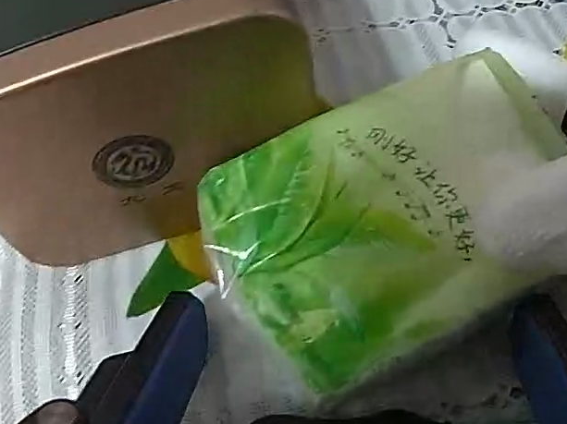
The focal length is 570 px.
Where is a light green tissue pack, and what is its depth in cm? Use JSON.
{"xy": [339, 234], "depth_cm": 10.5}
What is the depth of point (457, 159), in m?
0.109
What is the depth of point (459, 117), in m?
0.114
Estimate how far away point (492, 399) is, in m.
0.114
